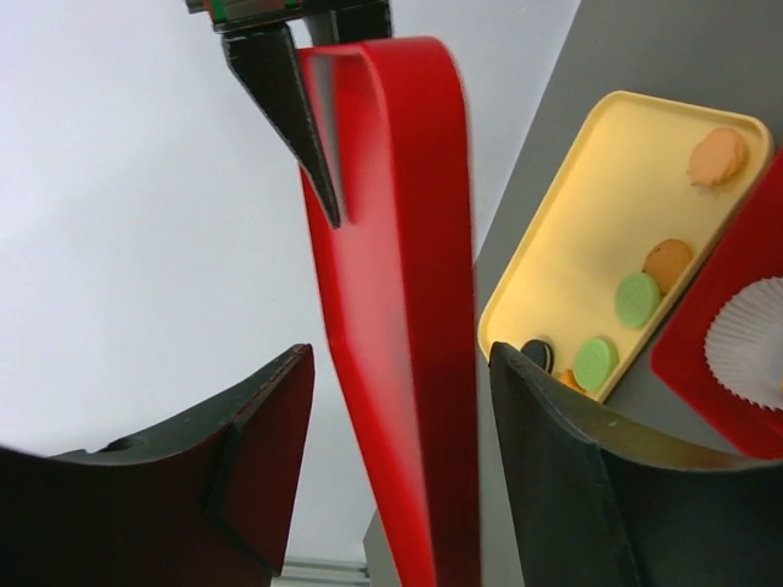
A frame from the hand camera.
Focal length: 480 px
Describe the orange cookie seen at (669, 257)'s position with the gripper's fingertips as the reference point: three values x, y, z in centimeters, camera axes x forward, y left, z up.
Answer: [20.4, -20.2, 4.7]
